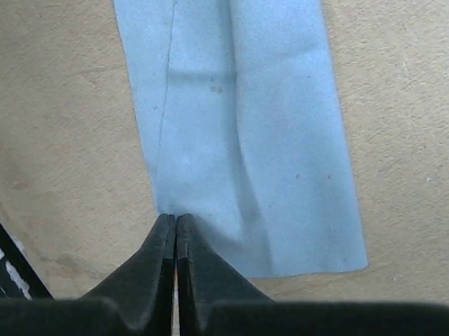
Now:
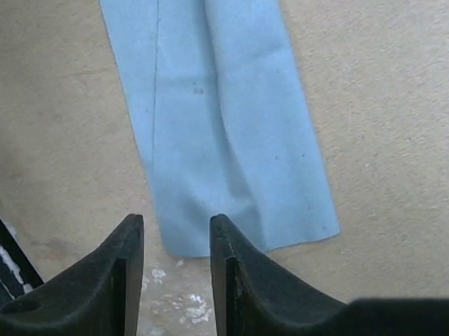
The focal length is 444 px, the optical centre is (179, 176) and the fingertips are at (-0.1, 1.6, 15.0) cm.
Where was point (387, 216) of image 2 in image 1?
out of view
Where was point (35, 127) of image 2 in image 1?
[41, 132]
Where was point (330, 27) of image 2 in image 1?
[387, 13]
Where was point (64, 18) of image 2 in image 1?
[70, 7]
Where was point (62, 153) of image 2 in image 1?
[71, 161]
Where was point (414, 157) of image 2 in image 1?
out of view
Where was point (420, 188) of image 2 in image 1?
out of view
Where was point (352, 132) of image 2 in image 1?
[412, 139]
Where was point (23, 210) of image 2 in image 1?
[30, 223]
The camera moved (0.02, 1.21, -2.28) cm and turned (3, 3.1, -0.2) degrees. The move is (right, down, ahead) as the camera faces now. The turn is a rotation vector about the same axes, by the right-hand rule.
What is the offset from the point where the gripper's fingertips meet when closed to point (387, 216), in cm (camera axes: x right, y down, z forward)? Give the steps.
Match in image 1: out of view, so can't triangulate
Depth ≈ 16.0 cm
Right of the camera = (x - centre x) * depth / focal length = (387 - 179) * 16.0 / 444 = 7.5 cm
Down from the camera = (y - centre y) * depth / focal length = (216 - 176) * 16.0 / 444 = 1.4 cm
From the fingertips = (right, down, depth) - fingertips = (7.5, 1.4, 16.0) - (-0.1, 1.6, 15.0) = (7.6, -0.2, 1.0) cm
Between the fingers? no
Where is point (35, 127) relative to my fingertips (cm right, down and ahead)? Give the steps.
Match in image 1: (41, 132)
Lens distortion: small
Corrected for the turn = (41, 132) rotated by (-3, -3.1, 0.2) degrees = (15, 154)
Disparity in y = 154 - 127 = 27 px
Pixels from centre = 154 - 176 = -22 px
Depth = (focal length * move down - pixels from centre * move ahead) / disparity = (444 * 1.21 - (-22) * (-2.28)) / 27 = (537.24 - 50.16) / 27 = 487.08 / 27 = 18.0 cm
Right of the camera = (x - centre x) * depth / focal length = (35 - 179) * 18.0 / 444 = -5.8 cm
Down from the camera = (y - centre y) * depth / focal length = (127 - 176) * 18.0 / 444 = -2.0 cm
From the fingertips = (right, down, depth) - fingertips = (-5.8, -2.0, 18.0) - (-0.1, 1.6, 15.0) = (-5.7, -3.6, 3.0) cm
Between the fingers? no
